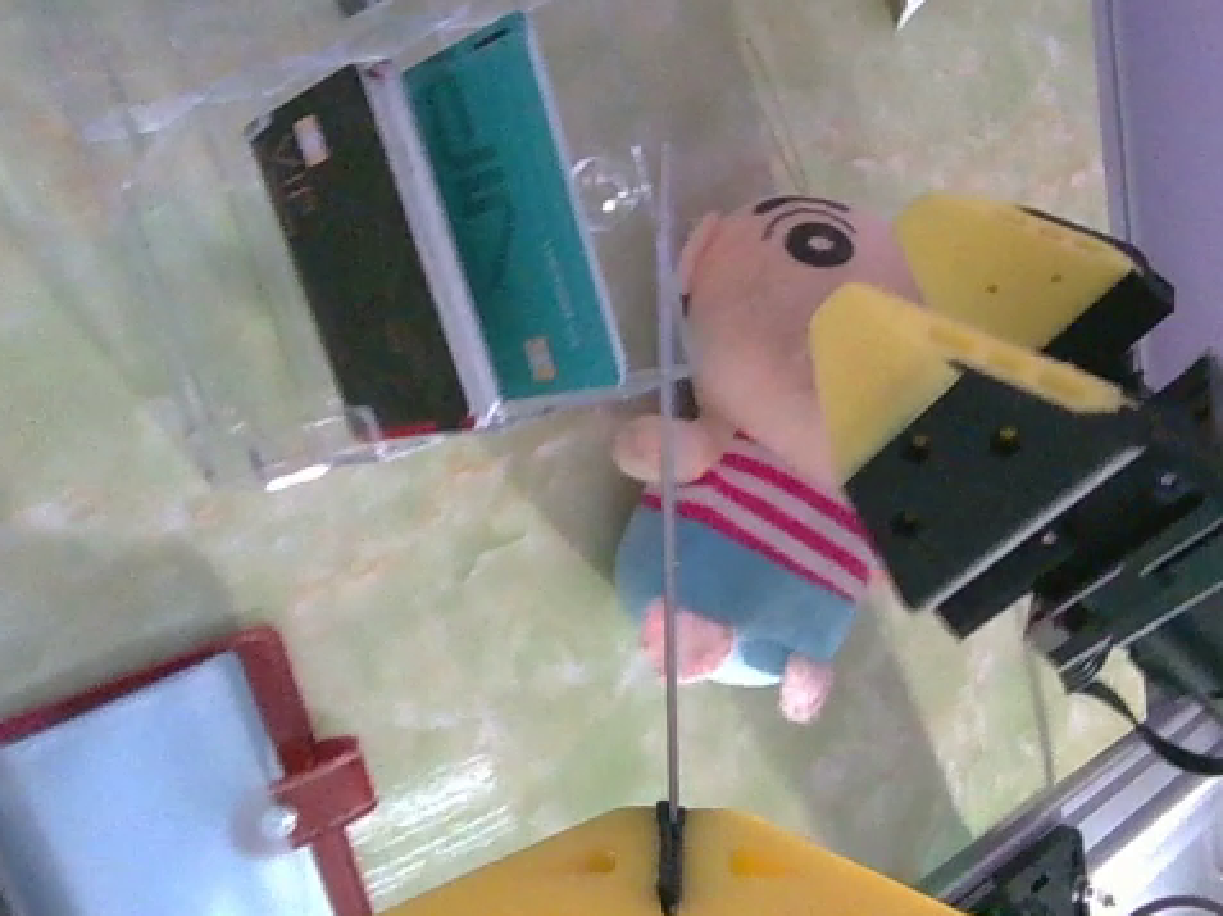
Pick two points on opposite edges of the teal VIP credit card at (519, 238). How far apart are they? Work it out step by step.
True size ~ 8.9 cm
Endpoints: (463, 42), (563, 392)
Size in the image = sqrt((563 - 463)**2 + (392 - 42)**2) = 364 px
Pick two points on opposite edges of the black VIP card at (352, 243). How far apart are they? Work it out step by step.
True size ~ 8.6 cm
Endpoints: (301, 95), (418, 429)
Size in the image = sqrt((418 - 301)**2 + (429 - 95)**2) = 354 px
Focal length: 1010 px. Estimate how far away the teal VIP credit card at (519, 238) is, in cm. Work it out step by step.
Depth = focal length * true size / size in the image = 1010 * 8.9 / 364 = 24.7 cm
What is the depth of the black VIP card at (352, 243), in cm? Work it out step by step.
Depth = focal length * true size / size in the image = 1010 * 8.6 / 354 = 24.5 cm
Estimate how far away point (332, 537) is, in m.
0.306
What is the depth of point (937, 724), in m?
0.493
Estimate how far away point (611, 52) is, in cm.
36.3
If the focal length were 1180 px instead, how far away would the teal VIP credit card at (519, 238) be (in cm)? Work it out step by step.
Depth = focal length * true size / size in the image = 1180 * 8.9 / 364 = 28.9 cm
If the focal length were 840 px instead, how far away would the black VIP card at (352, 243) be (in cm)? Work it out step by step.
Depth = focal length * true size / size in the image = 840 * 8.6 / 354 = 20.4 cm
